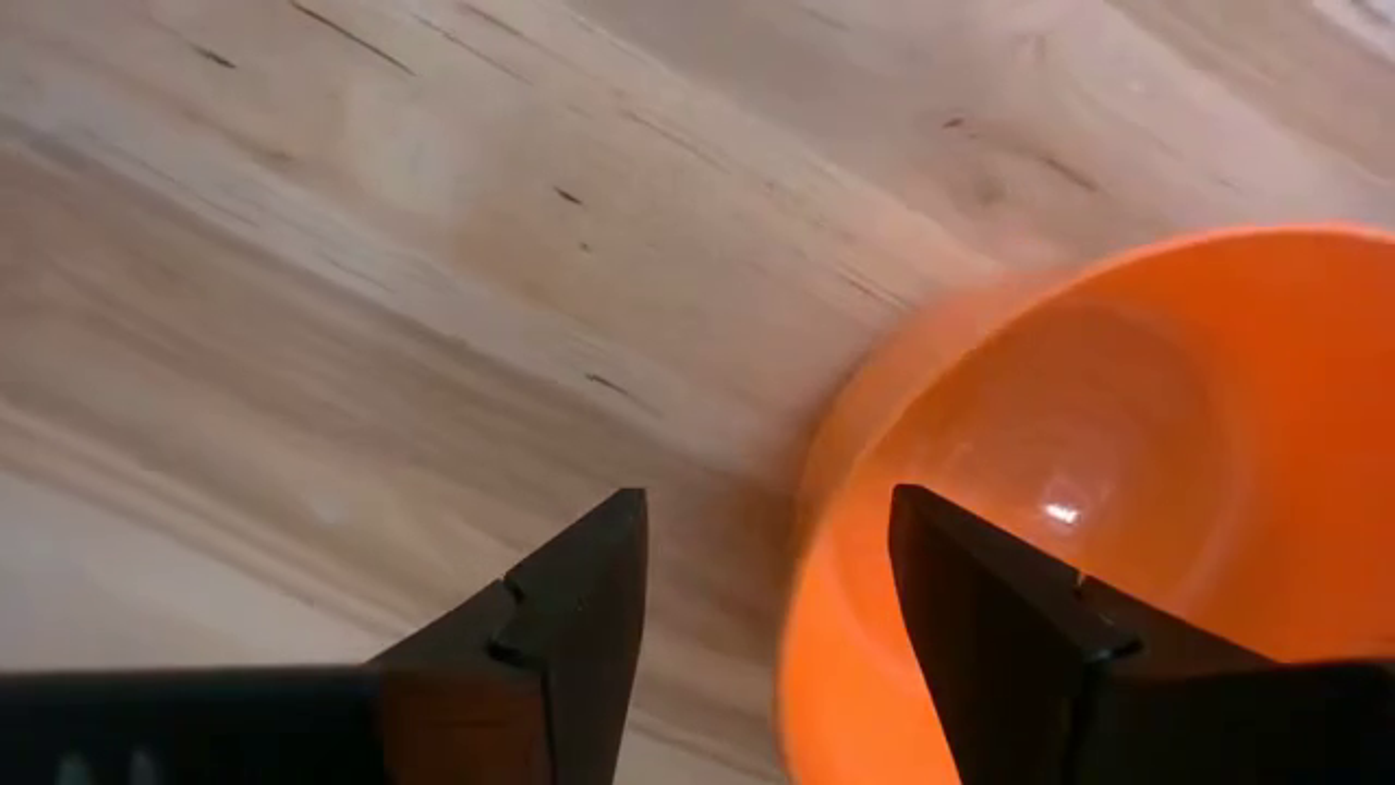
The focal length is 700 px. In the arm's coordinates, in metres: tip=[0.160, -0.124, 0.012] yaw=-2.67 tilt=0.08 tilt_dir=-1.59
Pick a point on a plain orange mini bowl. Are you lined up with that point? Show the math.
Plain orange mini bowl: pixel (1145, 411)
Spot straight below the gripper: (761, 446)
Gap right in the picture ≈ 0.077 m
Gap up in the picture ≈ 0.007 m
Picture right, in the arm's axes = (cos(yaw), sin(yaw)) = (cos(-2.67), sin(-2.67)) = (-0.891, -0.454)
Picture up, in the arm's axes = (-sin(yaw), cos(yaw)) = (0.454, -0.891)
Move = gap right × picture right + gap up × picture up = 0.077 × (-0.891, -0.454) + 0.007 × (0.454, -0.891) = (-0.065, -0.041) m
Goal = tip + move = (0.160, -0.124) + (-0.065, -0.041) = (0.095, -0.165) m
Distance to move = √((-0.065)² + (-0.041)²) = 0.077 m
Lined up (within 0.02 m)? 0.077 ≥ 0.02, so no
